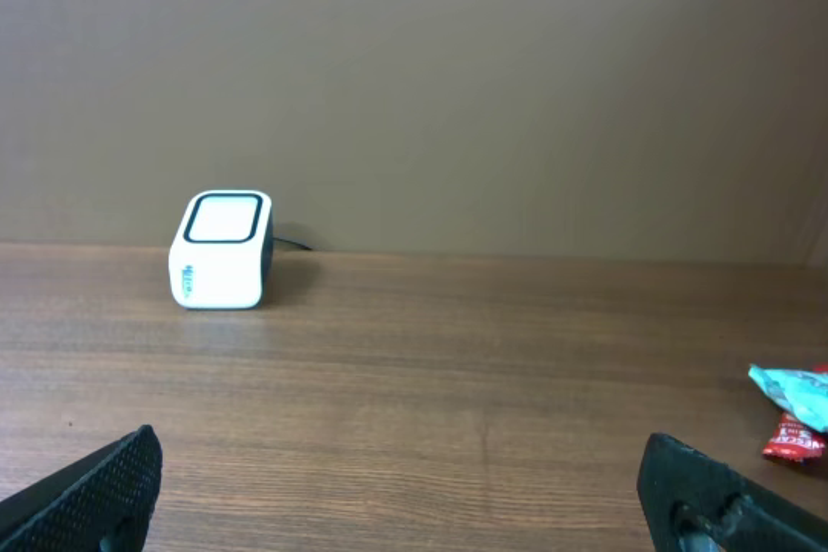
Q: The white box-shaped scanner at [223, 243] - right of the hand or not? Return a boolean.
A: false
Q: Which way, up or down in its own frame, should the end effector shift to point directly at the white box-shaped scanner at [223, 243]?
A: down
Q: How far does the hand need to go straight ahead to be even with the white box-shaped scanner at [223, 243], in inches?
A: 15.2 inches
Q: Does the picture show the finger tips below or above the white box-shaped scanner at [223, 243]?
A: below
